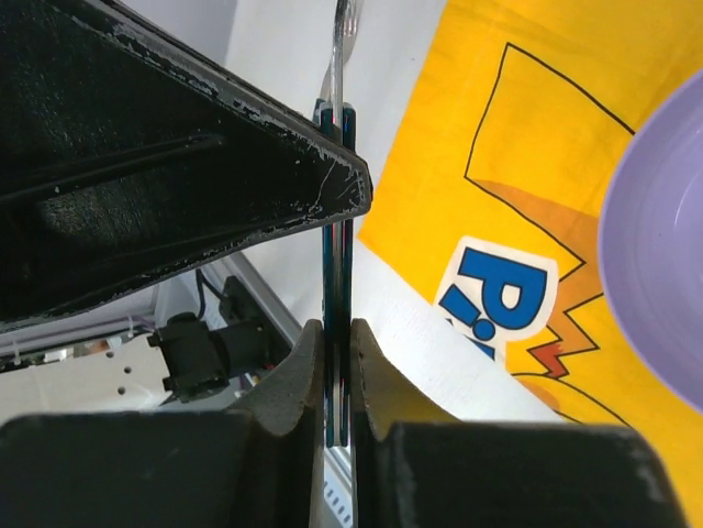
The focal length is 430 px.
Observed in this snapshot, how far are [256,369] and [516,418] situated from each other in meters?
0.324

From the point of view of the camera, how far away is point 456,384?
0.354 m

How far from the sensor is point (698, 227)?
8.73 inches

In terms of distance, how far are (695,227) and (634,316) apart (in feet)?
0.181

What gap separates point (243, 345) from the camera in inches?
19.95

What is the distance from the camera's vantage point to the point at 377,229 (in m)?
0.387

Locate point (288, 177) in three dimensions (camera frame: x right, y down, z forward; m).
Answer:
(-0.014, -0.020, 0.096)

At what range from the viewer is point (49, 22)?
0.072 meters

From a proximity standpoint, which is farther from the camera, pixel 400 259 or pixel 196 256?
pixel 400 259

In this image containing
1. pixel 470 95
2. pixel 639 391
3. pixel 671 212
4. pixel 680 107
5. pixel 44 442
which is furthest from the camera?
pixel 470 95

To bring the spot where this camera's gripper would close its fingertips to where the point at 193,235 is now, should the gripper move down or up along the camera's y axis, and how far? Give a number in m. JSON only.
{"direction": "up", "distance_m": 0.027}

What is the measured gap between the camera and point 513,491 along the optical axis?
0.031 m

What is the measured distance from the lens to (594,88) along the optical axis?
24.8cm

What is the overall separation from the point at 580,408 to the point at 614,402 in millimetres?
22

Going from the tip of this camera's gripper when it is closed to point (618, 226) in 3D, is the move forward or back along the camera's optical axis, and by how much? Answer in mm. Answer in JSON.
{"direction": "forward", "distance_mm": 84}

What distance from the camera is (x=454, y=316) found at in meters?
0.344

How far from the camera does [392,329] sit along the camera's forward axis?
396 millimetres

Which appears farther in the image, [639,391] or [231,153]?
[639,391]

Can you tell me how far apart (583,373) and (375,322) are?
0.186 metres

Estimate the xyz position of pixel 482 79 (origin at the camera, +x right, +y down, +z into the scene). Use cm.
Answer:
(9.1, -13.0, 29.5)

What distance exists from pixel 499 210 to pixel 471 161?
4.1 cm

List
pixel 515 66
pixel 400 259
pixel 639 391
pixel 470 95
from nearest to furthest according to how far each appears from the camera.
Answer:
pixel 639 391
pixel 515 66
pixel 470 95
pixel 400 259

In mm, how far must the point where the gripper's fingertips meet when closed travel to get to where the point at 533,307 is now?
197

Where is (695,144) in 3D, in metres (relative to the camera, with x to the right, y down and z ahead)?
(0.173, -0.062, 0.214)

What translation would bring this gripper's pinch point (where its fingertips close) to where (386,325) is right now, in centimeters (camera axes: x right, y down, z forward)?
(3.6, 3.3, 25.1)

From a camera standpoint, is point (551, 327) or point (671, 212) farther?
point (551, 327)

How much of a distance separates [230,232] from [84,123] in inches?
1.34
